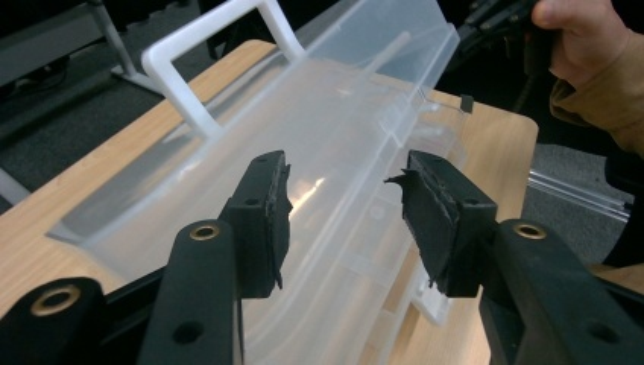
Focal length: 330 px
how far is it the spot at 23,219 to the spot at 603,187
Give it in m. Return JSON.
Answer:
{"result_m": 1.71}
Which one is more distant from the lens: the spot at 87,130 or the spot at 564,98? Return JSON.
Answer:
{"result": "spot at 87,130"}
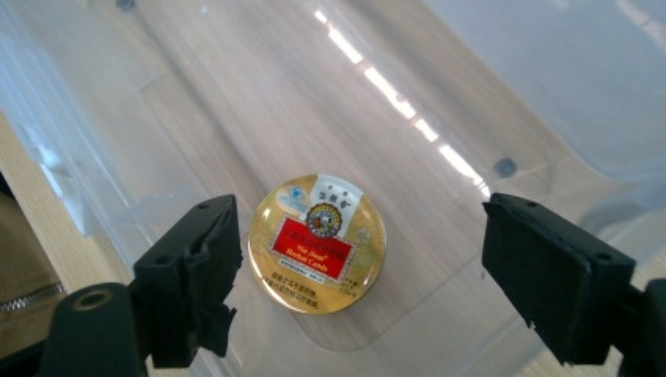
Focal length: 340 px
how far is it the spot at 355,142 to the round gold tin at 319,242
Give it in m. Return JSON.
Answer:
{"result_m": 0.07}
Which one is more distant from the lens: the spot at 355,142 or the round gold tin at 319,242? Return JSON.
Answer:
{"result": "spot at 355,142"}
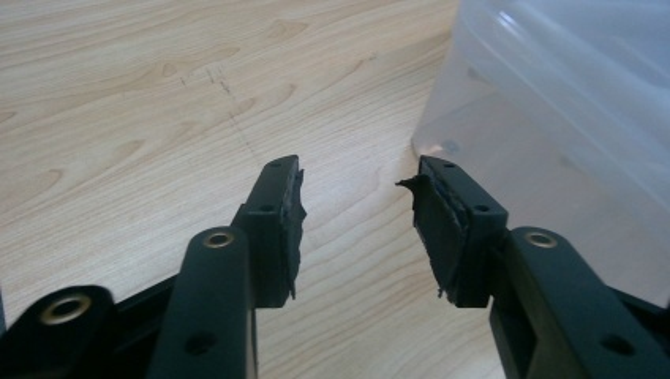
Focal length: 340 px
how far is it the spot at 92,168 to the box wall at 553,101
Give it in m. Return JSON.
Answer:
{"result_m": 0.26}
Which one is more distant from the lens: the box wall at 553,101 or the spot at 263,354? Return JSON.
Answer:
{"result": "spot at 263,354"}
